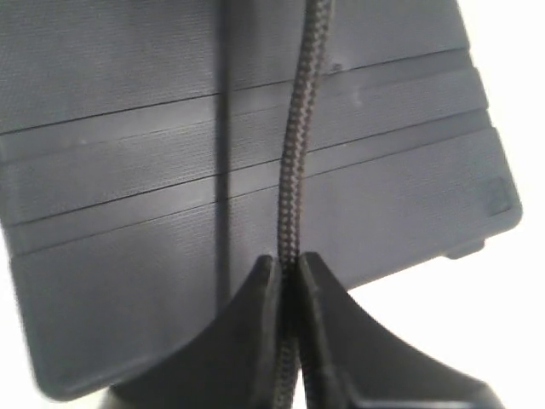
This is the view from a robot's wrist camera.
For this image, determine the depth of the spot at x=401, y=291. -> I'd estimate 28.4 centimetres.
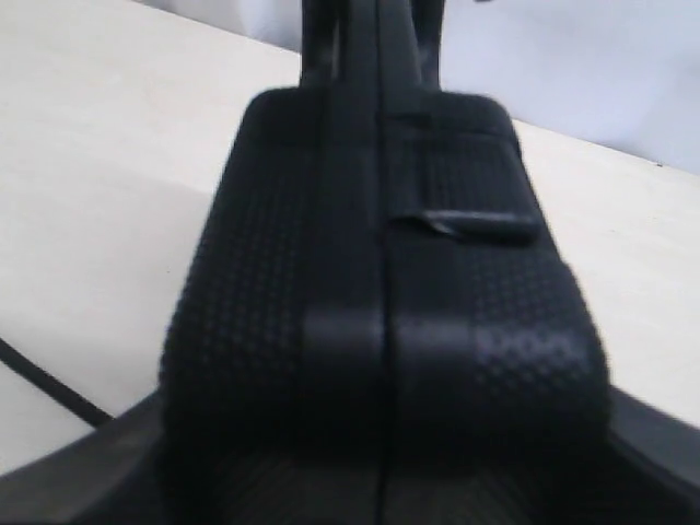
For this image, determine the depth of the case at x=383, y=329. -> I'd estimate 6.0 centimetres.
